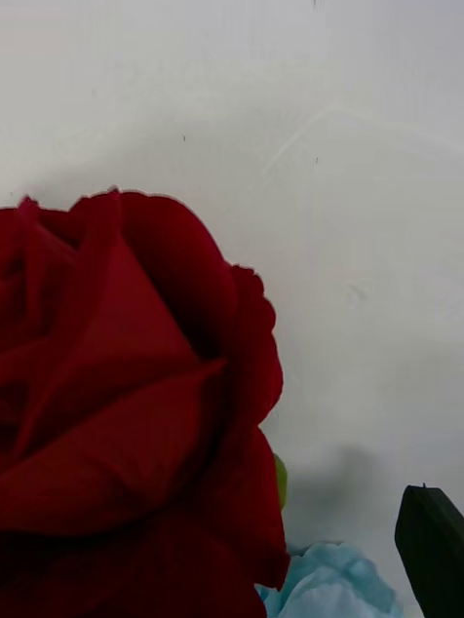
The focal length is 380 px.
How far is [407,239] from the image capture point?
4.53 inches

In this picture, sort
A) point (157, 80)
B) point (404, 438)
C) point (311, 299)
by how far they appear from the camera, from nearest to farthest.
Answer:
point (157, 80)
point (311, 299)
point (404, 438)

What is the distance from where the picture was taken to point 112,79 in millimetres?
91

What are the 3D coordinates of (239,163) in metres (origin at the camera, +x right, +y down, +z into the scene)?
(0.002, -0.039, 0.101)

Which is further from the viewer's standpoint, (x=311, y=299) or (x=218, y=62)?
(x=311, y=299)

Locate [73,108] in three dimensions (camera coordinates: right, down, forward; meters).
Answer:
(-0.038, -0.049, 0.092)

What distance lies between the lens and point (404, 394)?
0.135m

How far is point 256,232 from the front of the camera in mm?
108

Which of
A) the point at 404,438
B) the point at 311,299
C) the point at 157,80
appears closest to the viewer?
the point at 157,80

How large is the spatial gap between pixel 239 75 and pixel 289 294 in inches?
2.36

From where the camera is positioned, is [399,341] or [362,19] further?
[399,341]

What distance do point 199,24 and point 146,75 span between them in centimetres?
1.7

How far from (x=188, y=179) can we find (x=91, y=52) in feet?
0.118

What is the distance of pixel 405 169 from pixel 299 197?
1.23 inches

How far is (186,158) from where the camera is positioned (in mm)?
99

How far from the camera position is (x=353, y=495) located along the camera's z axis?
0.149 metres

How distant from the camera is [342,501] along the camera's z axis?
5.89 inches

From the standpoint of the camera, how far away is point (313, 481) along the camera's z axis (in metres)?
0.144

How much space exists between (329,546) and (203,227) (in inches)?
5.38

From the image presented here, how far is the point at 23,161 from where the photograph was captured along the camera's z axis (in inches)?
3.70

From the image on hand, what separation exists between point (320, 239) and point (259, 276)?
0.81 inches

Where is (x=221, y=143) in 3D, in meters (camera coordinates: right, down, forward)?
(-0.003, -0.043, 0.099)
